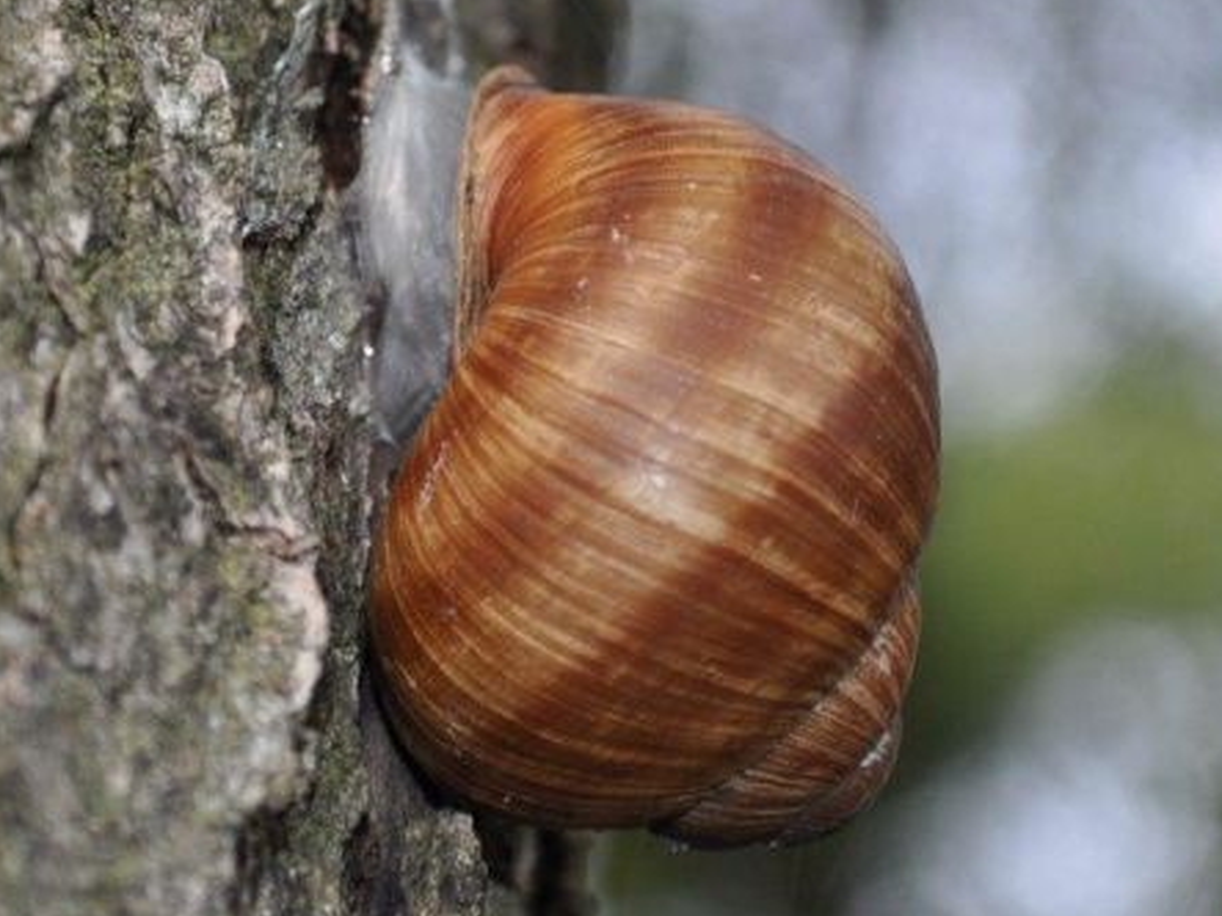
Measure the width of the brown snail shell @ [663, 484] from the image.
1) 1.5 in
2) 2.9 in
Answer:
1
